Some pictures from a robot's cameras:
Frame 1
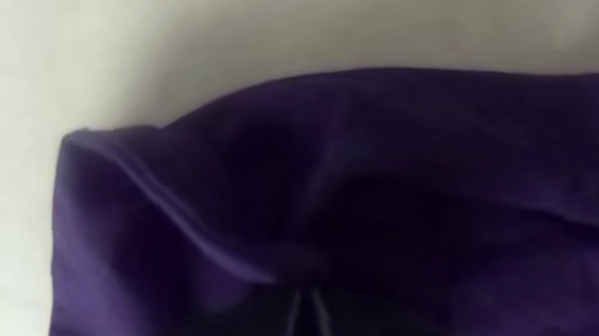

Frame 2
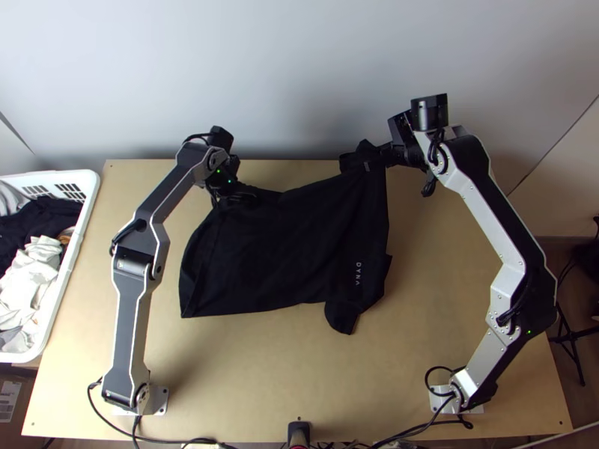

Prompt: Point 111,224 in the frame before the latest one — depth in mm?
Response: 123 millimetres

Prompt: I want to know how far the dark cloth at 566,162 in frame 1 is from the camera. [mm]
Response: 154 millimetres

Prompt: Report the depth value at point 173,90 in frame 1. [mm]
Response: 142 millimetres

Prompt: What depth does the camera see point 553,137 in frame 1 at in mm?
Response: 155 millimetres

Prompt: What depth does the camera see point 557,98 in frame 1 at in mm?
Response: 157 millimetres

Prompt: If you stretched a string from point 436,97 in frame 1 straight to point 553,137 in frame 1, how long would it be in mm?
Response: 48 millimetres

